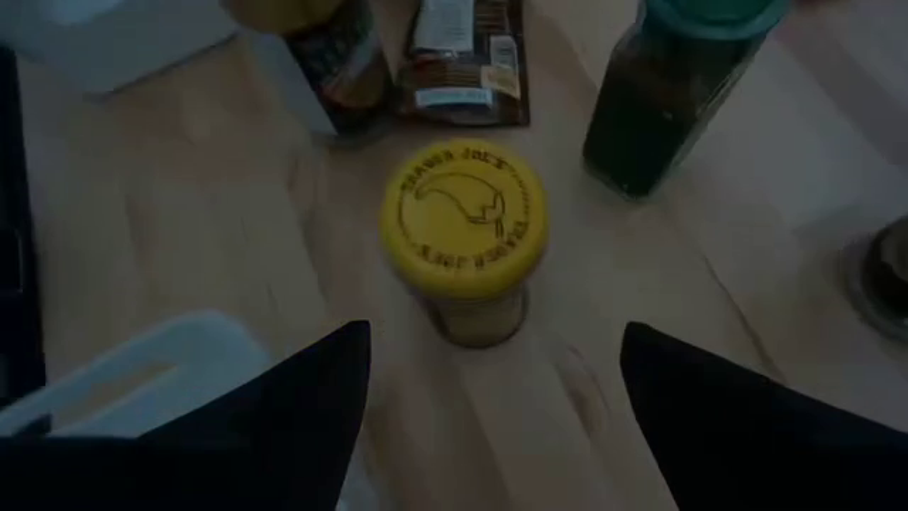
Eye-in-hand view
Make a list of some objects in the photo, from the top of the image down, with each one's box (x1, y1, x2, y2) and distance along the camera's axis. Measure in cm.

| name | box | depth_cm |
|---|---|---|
| green lid spice jar | [583, 0, 789, 199] | 16.9 |
| brown snack packet | [399, 0, 529, 126] | 26.6 |
| white plastic container | [0, 0, 237, 94] | 27.0 |
| black electronic device | [0, 47, 45, 407] | 24.1 |
| yellow lid jar | [380, 139, 548, 348] | 12.8 |

